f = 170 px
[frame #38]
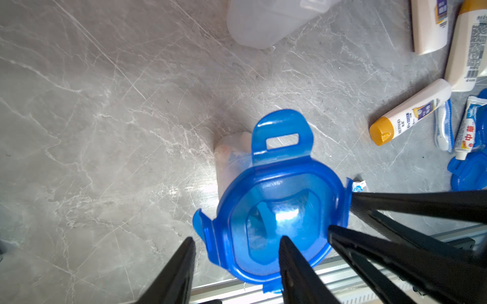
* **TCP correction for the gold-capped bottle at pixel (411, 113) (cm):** right by 25, up by 2
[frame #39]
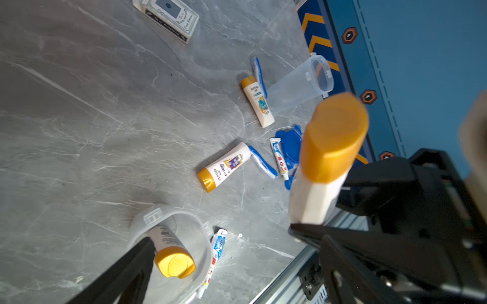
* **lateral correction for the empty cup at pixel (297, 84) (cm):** right by 13
